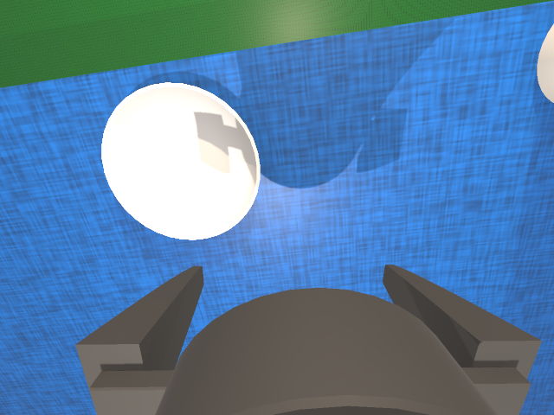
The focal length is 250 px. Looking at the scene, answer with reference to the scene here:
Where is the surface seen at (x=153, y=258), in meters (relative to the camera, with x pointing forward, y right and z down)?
(0.283, -0.140, 0.058)

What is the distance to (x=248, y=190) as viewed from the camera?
9.18 inches

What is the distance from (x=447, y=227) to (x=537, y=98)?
0.450 ft

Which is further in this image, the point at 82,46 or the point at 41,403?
the point at 82,46

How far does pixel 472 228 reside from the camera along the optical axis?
0.267 meters

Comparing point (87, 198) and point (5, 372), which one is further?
point (5, 372)

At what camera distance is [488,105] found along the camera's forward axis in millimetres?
225

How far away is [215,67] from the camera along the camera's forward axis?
217 millimetres

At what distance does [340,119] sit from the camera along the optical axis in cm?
23.0

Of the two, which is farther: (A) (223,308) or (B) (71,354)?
(B) (71,354)

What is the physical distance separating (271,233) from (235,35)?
83.7 centimetres

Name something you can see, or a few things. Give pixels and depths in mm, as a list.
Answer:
- bowl [181, 161]: 241 mm

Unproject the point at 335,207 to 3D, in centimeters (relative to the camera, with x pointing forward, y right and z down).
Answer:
(26.0, 6.1, 0.0)

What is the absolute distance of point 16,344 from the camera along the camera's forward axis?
330mm

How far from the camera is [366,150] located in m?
0.240

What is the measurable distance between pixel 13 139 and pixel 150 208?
0.145 m

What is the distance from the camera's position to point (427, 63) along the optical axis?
0.214 m

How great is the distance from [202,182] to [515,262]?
354mm
